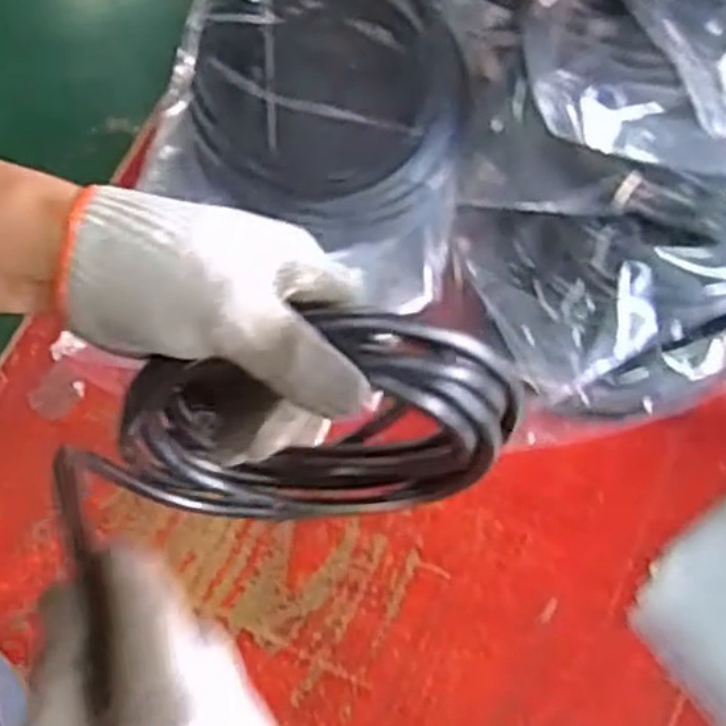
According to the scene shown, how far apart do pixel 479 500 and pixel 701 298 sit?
22.9 centimetres

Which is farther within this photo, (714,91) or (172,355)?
(714,91)

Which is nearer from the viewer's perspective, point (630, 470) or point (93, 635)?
point (93, 635)

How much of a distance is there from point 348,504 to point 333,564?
7.70 inches

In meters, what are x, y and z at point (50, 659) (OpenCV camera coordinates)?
(-0.105, 0.100, 0.290)

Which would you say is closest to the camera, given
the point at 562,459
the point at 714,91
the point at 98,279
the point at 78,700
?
the point at 78,700

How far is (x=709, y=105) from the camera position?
2.087 feet

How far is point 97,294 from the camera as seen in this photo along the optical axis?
37.5cm

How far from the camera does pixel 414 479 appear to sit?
0.529 m

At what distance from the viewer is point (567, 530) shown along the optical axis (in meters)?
0.760

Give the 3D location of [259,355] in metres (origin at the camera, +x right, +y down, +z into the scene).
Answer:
(-0.041, -0.002, 0.359)

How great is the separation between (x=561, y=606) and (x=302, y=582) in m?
0.205

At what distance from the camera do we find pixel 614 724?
699 millimetres

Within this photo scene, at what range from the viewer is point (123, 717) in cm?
26.8

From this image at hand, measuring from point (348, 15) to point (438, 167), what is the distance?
0.167 m

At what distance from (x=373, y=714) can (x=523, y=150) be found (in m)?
0.450

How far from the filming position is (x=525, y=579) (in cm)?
73.7

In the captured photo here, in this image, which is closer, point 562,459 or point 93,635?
point 93,635

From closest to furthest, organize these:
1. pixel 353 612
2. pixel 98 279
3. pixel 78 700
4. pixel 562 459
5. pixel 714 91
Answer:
pixel 78 700
pixel 98 279
pixel 714 91
pixel 353 612
pixel 562 459

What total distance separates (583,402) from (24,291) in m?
0.507

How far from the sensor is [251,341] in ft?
1.169

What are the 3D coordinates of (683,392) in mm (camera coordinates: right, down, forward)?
(258, 28, 796)

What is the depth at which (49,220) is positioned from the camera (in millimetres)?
365
